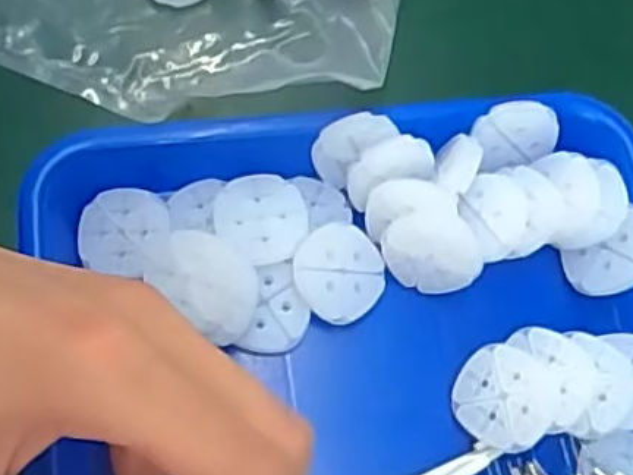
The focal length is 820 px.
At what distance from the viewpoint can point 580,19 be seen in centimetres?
39.4

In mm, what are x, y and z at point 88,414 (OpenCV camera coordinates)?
(-51, 40, 181)

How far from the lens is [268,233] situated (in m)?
0.314

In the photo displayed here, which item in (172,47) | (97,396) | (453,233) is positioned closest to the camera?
(97,396)

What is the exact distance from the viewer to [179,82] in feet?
1.154

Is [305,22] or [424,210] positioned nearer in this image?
[424,210]

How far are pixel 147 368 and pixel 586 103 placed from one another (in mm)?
230

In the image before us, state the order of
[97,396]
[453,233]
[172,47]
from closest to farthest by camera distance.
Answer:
1. [97,396]
2. [453,233]
3. [172,47]

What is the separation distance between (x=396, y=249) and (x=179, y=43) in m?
0.137

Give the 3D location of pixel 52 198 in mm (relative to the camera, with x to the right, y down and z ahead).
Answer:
(-102, -15, 309)

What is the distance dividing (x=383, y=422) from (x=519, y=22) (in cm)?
20.2

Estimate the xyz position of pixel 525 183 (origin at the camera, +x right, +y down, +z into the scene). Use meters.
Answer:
(0.081, -0.021, 0.326)

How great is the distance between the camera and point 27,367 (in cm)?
18.3

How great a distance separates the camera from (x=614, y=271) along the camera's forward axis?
0.319 m

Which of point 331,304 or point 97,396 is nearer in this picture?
point 97,396

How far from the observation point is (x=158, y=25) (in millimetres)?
363

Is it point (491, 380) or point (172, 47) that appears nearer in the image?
point (491, 380)

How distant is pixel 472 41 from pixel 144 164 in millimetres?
169

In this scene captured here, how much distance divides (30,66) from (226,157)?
10.2 centimetres

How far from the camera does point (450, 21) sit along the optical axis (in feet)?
1.257

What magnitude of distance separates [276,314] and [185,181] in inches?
2.55

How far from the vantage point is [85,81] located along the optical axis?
34.3 centimetres

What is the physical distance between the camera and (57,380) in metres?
0.182
